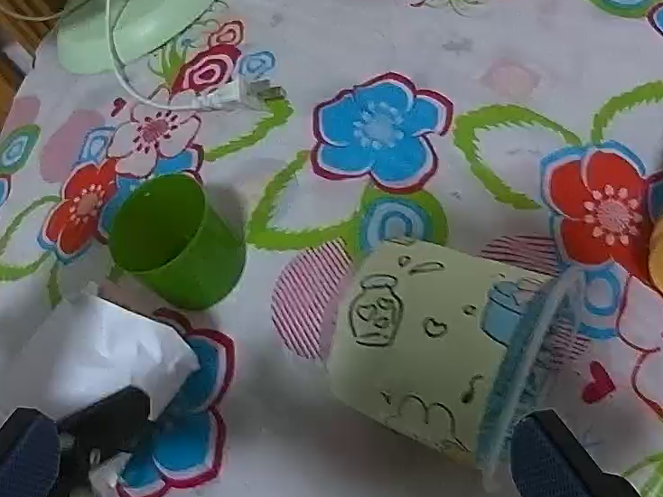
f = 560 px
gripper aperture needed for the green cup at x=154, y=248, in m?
~0.067 m
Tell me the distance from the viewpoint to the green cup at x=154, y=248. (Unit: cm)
~26.9 cm
